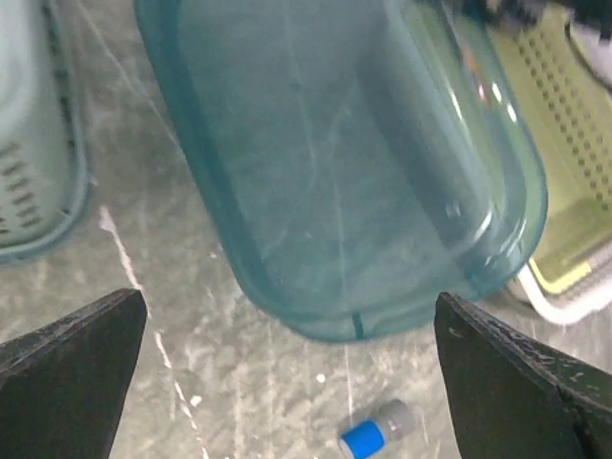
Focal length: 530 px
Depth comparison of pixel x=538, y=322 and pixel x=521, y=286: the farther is pixel x=538, y=322.
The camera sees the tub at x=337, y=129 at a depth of 540 mm.
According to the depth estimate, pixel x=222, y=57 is 510 mm from the camera.
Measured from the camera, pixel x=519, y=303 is 500 mm away.
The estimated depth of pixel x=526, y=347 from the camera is 103 mm.
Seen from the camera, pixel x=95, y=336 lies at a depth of 110 mm.
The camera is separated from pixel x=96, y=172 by 443 mm.
